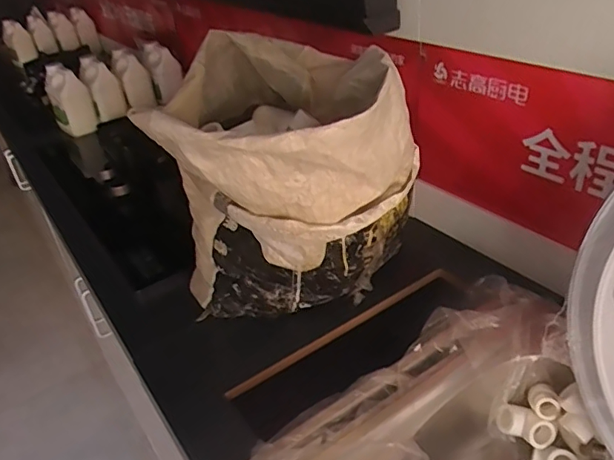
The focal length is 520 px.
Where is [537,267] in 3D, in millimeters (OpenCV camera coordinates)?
(339, 55, 764)

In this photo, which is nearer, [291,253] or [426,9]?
[291,253]

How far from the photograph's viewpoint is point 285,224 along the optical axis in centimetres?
54.6

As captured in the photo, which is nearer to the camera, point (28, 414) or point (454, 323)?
point (454, 323)

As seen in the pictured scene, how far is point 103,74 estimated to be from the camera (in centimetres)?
123.9

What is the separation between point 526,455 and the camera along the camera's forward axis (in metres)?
0.638

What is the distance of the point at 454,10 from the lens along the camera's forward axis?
28.30 inches

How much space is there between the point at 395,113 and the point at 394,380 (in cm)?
30.2

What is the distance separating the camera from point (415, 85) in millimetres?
776

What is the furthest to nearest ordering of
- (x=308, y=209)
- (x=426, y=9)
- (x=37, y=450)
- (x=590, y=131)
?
(x=37, y=450), (x=426, y=9), (x=590, y=131), (x=308, y=209)

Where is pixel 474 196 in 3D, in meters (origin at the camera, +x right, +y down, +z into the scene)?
(0.262, -0.053, 0.818)

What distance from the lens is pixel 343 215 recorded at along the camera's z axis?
53.6 centimetres

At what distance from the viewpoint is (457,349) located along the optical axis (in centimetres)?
63.5

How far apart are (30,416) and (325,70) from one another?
166.0cm

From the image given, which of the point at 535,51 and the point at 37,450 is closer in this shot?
the point at 535,51

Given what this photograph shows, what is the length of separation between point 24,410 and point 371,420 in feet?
5.313

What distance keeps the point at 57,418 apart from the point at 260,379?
4.556 ft

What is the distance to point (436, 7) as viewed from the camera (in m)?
0.717

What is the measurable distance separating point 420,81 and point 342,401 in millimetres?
465

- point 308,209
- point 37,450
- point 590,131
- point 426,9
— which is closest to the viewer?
point 308,209

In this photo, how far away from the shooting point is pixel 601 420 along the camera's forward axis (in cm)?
56.8

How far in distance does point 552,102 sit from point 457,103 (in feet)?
0.472

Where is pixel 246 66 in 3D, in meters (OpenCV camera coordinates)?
(-0.075, -0.203, 0.647)
